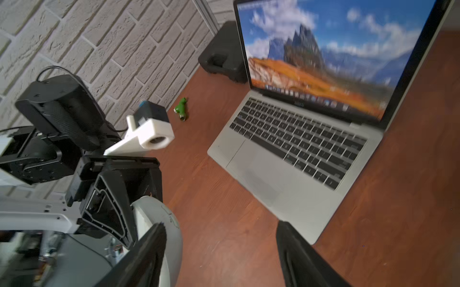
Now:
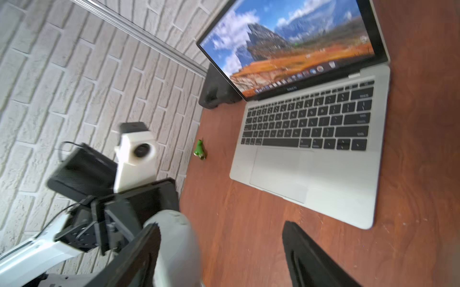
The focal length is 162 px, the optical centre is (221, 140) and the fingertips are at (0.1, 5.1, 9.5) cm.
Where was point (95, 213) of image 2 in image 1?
[81, 169]
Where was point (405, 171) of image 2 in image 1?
[352, 217]
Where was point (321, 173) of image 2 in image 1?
[293, 190]
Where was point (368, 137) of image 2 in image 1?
[341, 181]
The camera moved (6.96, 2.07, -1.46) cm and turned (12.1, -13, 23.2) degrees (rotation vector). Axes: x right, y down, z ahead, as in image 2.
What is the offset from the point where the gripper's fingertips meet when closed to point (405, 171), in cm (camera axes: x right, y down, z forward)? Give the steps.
Same point in image 1: (352, 217)
Lens distortion: small
Without the rotation = (352, 217) rotated by (-12.1, 13, -23.2) degrees = (491, 199)
Disparity in x = 491 - 405 = 86 px
Pixels from centre = 491 - 221 = 270 px
Depth = (focal length * move right - pixels from centre * move ahead) / disparity = (162 * 6.96 - 270 * (-1.46)) / 86 = (1127.52 - (-394.2)) / 86 = 1521.72 / 86 = 17.7 cm
Right of the camera: about 20.3 cm
Down from the camera: about 3.2 cm
Offset = (right, down, depth) - fingertips = (20.3, 3.2, 17.7) - (0.1, 5.1, 9.5) = (20.2, -1.9, 8.2) cm
If I closed now, would that point be between the fingertips? no
